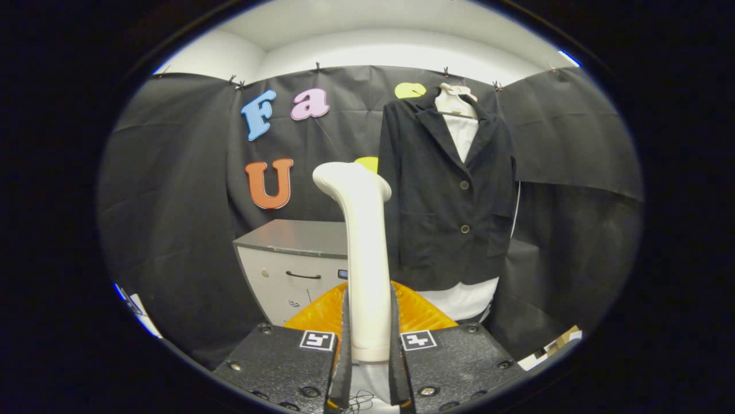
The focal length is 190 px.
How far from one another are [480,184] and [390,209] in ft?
0.86

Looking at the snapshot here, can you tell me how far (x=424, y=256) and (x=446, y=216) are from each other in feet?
0.42

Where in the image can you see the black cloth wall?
(173, 230)

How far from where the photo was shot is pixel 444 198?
0.43 meters

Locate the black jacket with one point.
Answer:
(454, 195)

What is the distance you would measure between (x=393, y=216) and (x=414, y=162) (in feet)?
0.52

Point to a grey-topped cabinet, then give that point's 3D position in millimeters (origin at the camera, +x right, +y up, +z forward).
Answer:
[290,258], at (-235, -160, 476)

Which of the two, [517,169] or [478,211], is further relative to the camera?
[517,169]

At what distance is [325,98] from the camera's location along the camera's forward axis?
2.522 feet

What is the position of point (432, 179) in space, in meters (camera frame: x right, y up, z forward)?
(0.146, 0.085, 0.431)

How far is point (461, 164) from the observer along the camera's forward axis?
41.8cm

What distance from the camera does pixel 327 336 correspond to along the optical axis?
0.06 m

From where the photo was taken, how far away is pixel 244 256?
1.550ft

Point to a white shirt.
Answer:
[465,135]

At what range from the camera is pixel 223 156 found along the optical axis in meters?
0.69

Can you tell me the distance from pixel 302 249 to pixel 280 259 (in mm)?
84

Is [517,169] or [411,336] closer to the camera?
[411,336]

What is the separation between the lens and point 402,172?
1.439 feet

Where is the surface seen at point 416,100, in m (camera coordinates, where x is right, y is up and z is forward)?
(0.126, 0.355, 0.429)

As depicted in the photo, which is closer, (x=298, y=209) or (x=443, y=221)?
(x=443, y=221)

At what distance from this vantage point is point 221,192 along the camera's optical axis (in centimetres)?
72.9

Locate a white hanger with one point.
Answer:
(456, 100)

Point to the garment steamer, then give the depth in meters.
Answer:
(363,252), 0.124 meters
